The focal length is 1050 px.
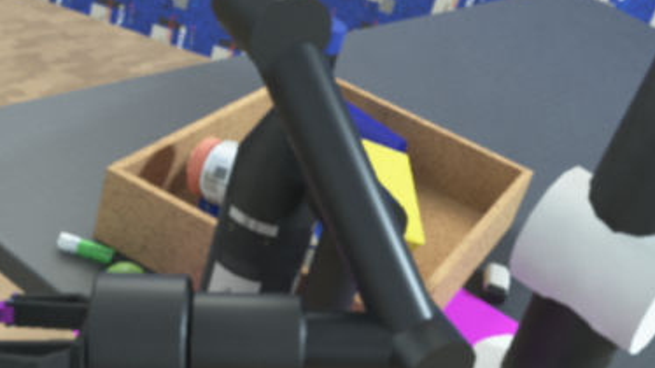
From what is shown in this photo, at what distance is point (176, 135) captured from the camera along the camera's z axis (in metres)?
1.023

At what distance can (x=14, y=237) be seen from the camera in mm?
937

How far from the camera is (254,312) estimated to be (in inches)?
24.22

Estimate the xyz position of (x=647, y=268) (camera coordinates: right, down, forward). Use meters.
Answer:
(0.240, 0.064, 0.779)

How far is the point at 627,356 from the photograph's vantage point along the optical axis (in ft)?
3.454

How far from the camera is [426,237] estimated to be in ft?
3.739

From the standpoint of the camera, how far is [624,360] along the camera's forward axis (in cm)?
104.5

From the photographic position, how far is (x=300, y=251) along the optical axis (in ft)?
2.659

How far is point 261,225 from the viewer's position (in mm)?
784

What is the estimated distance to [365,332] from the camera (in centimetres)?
62.3
